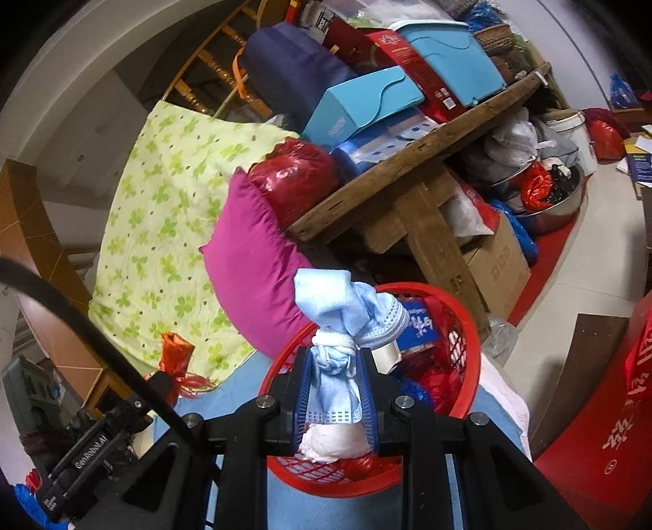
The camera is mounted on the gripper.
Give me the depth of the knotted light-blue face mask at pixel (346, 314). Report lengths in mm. 122 mm
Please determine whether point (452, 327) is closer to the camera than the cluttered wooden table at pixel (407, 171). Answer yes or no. yes
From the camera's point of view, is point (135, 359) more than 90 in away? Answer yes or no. no
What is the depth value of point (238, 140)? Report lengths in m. 0.641 m
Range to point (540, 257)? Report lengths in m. 0.733 m
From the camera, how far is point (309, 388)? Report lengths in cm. 10.6 cm
